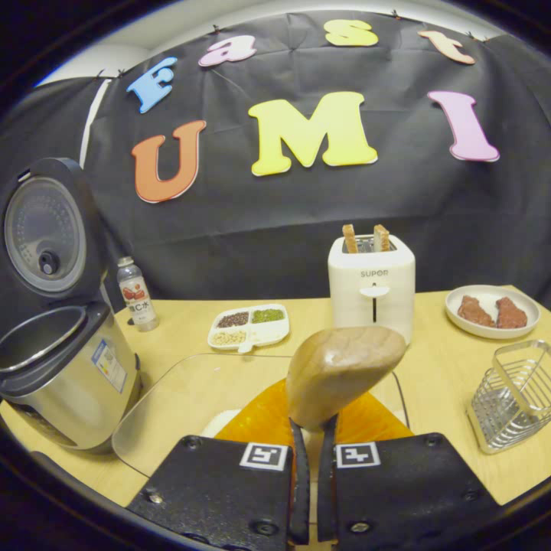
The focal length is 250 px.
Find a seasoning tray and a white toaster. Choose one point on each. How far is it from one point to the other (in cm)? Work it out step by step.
Seasoning tray: pixel (246, 335), depth ~ 43.6 cm
White toaster: pixel (372, 276), depth ~ 31.4 cm
Difference in the image plane ~ 23.2 cm
Depth difference = 43.6 - 31.4 = 12.2 cm
Distance = sqrt(difference in the image plane**2 + depth difference**2) = sqrt(23.2**2 + 12.2**2) = 26.2 cm
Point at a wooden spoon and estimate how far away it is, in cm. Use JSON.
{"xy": [345, 358], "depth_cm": 6.9}
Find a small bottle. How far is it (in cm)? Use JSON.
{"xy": [134, 289], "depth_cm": 44.7}
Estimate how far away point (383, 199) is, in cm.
60.5
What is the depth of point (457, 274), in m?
0.622
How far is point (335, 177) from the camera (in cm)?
61.2
